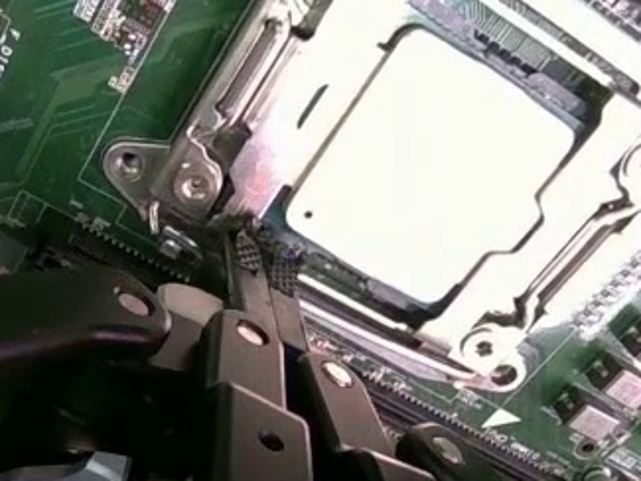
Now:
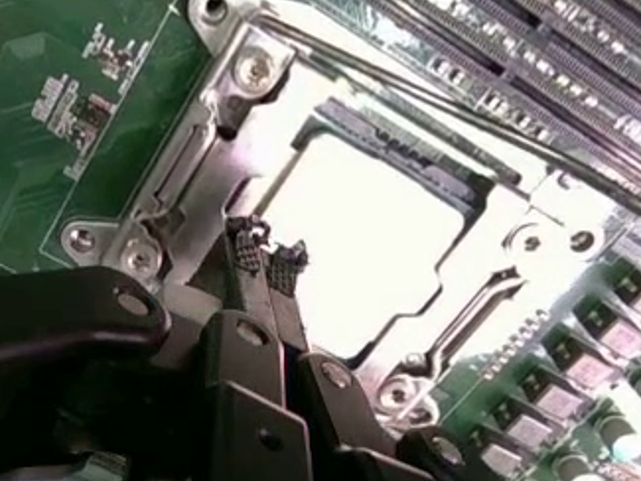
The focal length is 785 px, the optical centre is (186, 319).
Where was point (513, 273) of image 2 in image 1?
[624, 202]
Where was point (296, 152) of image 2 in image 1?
[384, 54]
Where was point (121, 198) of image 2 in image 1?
[174, 114]
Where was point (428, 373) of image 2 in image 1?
[520, 322]
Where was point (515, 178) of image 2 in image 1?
[634, 87]
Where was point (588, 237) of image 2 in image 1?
out of view
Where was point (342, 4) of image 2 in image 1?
out of view
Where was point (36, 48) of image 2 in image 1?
out of view
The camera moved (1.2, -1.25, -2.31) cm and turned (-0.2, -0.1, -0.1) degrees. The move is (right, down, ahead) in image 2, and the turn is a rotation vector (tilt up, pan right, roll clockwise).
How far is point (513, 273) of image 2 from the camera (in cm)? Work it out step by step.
Match in image 1: (624, 202)
Lens distortion: small
With the camera's turn undone = (624, 202) rotated by (0.2, 0.1, 0.1) degrees = (626, 200)
Parallax in x = 626 - 513 = 113 px
Pixels from centre = 626 - 186 = 440 px
Depth = (focal length × move right - pixels from centre × move ahead) / parallax = (785 × 1.2 - 440 × (-2.31)) / 113 = (942 - (-1016.4)) / 113 = 1958.4 / 113 = 17.3 cm
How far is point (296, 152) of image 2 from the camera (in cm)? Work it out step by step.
Match in image 1: (384, 54)
Lens distortion: small
With the camera's turn undone = (384, 54) rotated by (0.2, 0.1, 0.1) degrees = (386, 51)
Parallax in y = 51 - 152 = -101 px
Pixels from centre = 51 - 319 = -268 px
Depth = (focal length × move down - pixels from centre × move ahead) / parallax = (785 × (-1.25) - (-268) × (-2.31)) / (-101) = (-981.25 - 619.08) / (-101) = -1600.33 / (-101) = 15.8 cm
